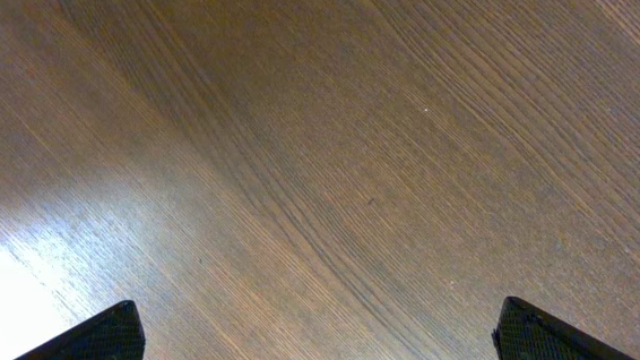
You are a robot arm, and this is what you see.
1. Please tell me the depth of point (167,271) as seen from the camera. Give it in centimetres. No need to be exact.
About 32 cm from the camera.
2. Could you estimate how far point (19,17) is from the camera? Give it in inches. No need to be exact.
Roughly 13 in.
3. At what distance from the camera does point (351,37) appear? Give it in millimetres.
282 mm from the camera.
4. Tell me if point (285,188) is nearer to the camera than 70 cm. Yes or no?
Yes
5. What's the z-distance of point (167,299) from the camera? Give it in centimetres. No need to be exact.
About 32 cm from the camera.
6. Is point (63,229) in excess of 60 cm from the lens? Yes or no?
No
